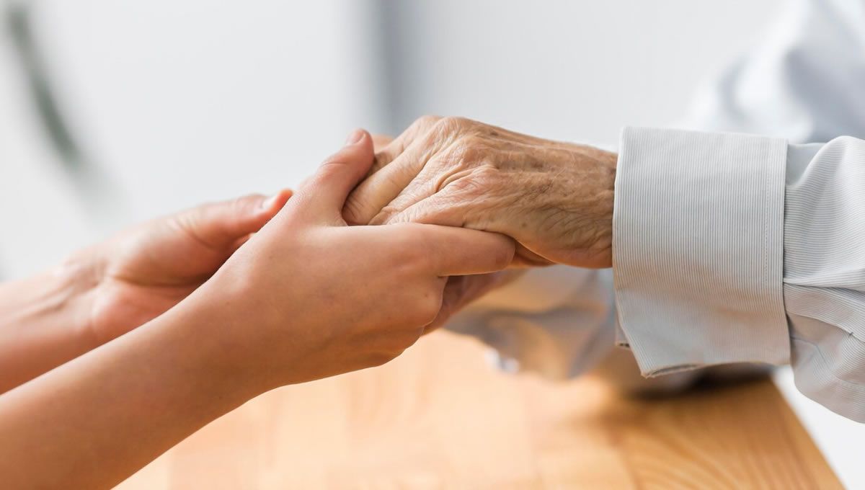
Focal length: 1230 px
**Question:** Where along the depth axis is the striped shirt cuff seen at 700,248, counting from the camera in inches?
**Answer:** 24.6

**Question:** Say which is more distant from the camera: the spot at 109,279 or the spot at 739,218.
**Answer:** spot at 109,279

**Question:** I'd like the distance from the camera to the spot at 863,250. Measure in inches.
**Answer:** 23.4

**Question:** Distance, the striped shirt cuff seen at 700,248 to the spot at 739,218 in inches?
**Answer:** 1.0

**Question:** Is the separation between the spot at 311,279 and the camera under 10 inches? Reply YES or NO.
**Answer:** NO.

